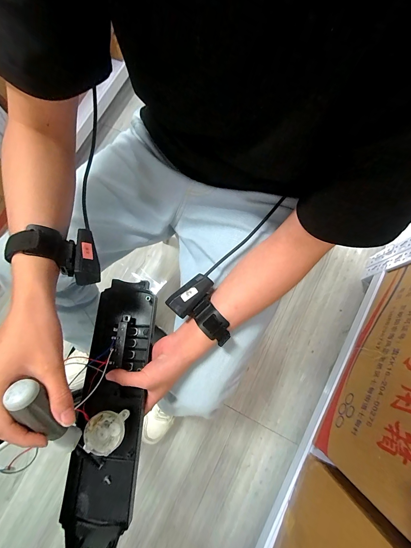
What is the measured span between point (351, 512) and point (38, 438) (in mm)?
588

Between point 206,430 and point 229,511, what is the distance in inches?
9.80

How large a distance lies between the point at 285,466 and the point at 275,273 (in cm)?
80.5

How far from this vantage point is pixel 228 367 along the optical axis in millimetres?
383

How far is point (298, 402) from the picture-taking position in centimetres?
87.1

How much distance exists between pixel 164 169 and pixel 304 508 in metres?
0.835

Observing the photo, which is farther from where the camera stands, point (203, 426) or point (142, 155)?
point (203, 426)

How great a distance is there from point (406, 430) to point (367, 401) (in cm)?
13.3

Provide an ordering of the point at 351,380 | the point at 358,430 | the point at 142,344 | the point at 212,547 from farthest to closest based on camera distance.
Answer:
the point at 212,547
the point at 351,380
the point at 358,430
the point at 142,344

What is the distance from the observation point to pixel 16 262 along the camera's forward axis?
0.874 feet

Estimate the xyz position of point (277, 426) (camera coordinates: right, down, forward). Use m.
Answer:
(0.248, 0.527, 0.855)

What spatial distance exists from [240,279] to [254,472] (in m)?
0.805

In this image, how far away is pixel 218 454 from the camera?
0.837 metres

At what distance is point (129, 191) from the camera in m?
0.447

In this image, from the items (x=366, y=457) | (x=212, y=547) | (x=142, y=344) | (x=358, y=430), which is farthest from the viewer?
(x=212, y=547)

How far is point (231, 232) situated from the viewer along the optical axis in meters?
0.418

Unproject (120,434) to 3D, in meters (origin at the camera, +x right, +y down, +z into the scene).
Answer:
(-0.114, 0.214, 0.330)

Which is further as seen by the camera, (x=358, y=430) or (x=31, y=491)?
(x=31, y=491)

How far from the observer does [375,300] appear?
78.9cm

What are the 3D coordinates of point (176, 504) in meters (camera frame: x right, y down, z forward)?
(-0.095, 0.761, 0.807)

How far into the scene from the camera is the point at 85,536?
0.316 metres

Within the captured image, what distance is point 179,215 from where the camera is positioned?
17.44 inches

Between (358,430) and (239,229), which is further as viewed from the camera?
(358,430)
